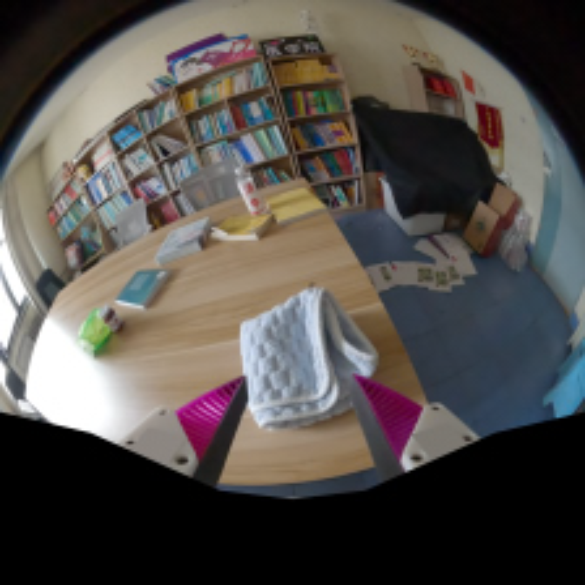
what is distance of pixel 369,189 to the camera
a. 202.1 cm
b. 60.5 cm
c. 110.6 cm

a

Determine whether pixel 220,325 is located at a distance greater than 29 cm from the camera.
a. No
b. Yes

b

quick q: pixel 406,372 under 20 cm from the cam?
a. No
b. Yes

a

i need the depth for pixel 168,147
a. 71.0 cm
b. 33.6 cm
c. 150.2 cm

c

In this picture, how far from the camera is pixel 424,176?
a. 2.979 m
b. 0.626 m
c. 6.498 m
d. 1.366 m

d

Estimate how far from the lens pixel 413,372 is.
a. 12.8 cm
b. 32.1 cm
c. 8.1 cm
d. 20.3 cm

b

